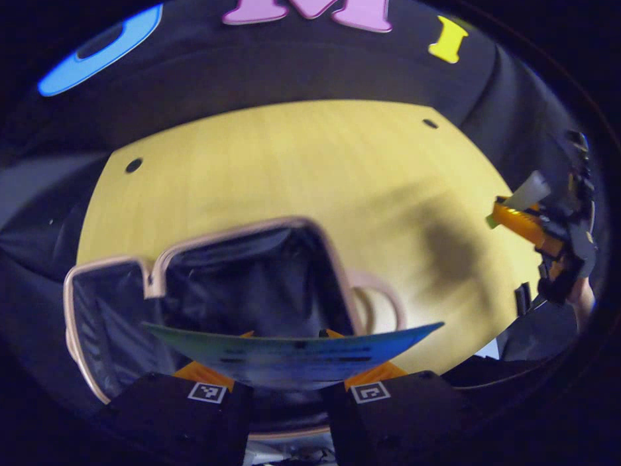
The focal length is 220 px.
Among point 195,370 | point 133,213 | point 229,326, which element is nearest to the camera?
point 195,370

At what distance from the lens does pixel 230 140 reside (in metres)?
0.391

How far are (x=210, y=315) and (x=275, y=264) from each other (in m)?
0.108

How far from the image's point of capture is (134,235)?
0.935 ft

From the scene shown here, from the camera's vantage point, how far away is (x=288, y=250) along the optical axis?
0.252m

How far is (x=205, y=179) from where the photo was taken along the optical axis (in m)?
0.344

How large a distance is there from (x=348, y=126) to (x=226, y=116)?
0.299m

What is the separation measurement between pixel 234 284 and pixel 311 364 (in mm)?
206

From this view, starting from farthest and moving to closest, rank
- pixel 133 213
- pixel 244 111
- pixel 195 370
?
pixel 244 111 → pixel 133 213 → pixel 195 370

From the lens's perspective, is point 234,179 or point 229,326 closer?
point 229,326

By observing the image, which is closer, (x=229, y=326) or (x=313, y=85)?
(x=229, y=326)

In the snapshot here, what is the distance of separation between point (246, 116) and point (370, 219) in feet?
1.290

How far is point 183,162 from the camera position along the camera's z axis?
14.20 inches

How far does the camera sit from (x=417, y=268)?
0.302 meters

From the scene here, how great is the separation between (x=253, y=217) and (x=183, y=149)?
0.275m

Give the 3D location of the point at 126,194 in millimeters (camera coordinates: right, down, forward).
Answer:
(-394, -99, 322)

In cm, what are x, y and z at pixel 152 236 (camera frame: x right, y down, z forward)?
(-26.4, 0.6, 28.5)

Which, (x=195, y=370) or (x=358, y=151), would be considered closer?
(x=195, y=370)

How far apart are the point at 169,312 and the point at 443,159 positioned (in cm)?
62.9

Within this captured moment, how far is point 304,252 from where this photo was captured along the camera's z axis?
9.85 inches

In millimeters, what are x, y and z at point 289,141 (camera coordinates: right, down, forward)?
(-39, -211, 393)

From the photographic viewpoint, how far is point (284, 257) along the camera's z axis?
251mm

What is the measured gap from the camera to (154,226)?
295mm
